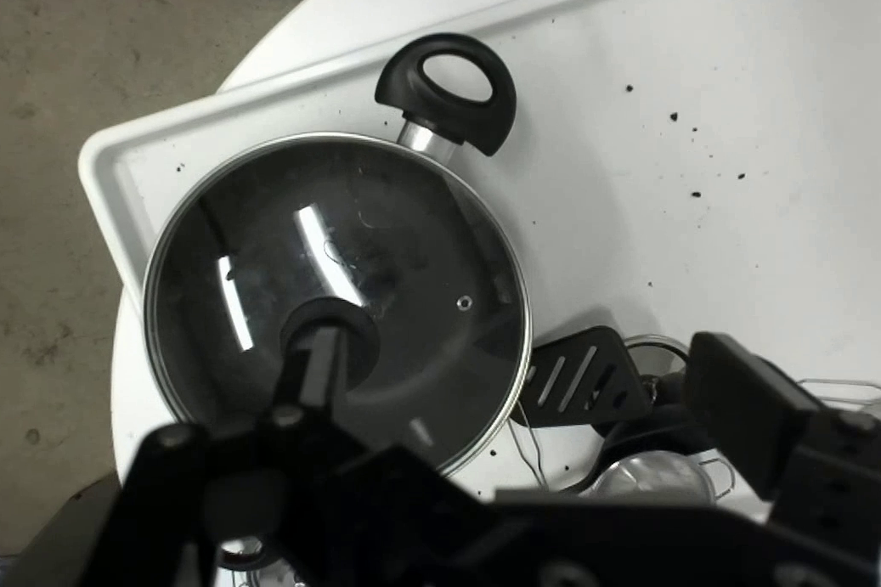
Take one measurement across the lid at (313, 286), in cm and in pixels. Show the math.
Physical size ≈ 23.9 cm
Opposite edges: (154, 254), (530, 330)
Size in pixels = √((530 − 154)² + (330 − 254)²) = 384 px
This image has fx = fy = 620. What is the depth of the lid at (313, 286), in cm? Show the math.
Distance = focal length × physical size ÷ size in pixels = 620 × 23.9 ÷ 384 = 38.6 cm
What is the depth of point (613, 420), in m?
0.472
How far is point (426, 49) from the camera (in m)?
0.351
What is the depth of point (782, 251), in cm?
47.2
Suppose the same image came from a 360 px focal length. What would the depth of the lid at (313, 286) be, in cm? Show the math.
Distance = focal length × physical size ÷ size in pixels = 360 × 23.9 ÷ 384 = 22.4 cm
